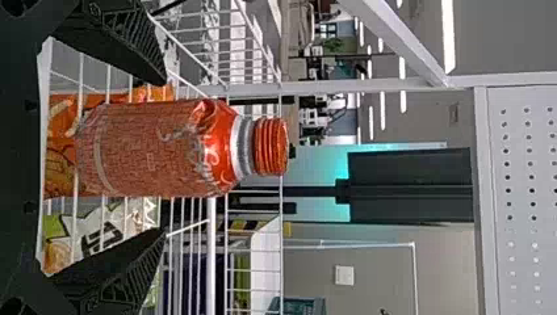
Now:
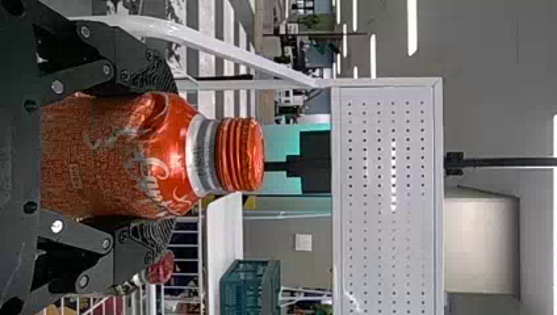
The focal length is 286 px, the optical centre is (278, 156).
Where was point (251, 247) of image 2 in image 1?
[288, 280]
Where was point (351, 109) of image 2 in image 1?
[505, 117]
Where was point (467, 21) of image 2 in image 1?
[516, 34]
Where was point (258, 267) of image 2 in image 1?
[300, 307]
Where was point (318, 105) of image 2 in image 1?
[342, 127]
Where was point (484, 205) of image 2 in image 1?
out of view
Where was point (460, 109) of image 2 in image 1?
hidden
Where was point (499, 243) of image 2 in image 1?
out of view
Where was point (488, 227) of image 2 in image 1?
out of view
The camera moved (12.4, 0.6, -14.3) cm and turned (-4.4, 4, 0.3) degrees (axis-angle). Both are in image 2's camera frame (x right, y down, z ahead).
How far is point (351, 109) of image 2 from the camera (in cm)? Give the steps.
Same point in image 1: (505, 117)
Lens distortion: small
Corrected for the turn = (505, 117) rotated by (4.4, -4, -0.3) degrees = (477, 96)
Parallax in x = 477 − 351 = 126 px
Pixels from centre = 477 − 278 = 199 px
Depth = (focal length × move right − pixels from centre × move ahead) ÷ parallax = (286 × 12.4 − 199 × (-14.3)) ÷ 126 = (3546.4 − (-2845.7)) ÷ 126 = 6392.1 ÷ 126 = 50.7 cm
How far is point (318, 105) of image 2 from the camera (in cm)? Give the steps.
Same point in image 1: (342, 127)
Lens distortion: small
Corrected for the turn = (342, 127) rotated by (4.4, -4, -0.3) degrees = (322, 105)
Parallax in x = 322 − 318 = 4 px, too small to triangulate
Depth by eye ≈ 818.8 cm
